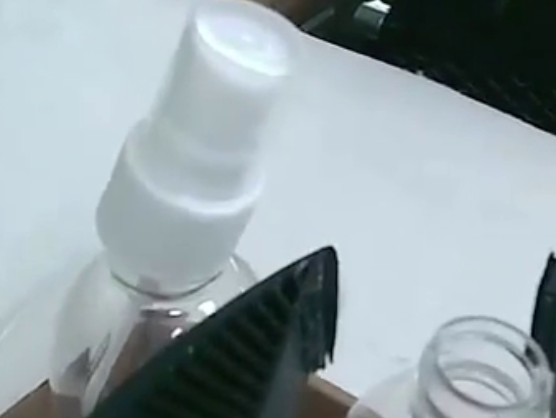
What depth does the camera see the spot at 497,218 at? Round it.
approx. 13 inches
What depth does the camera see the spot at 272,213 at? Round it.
approx. 13 inches
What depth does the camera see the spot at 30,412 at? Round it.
approx. 7 inches
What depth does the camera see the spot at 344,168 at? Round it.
approx. 14 inches
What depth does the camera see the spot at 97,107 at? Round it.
approx. 15 inches
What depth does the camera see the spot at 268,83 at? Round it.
approx. 4 inches
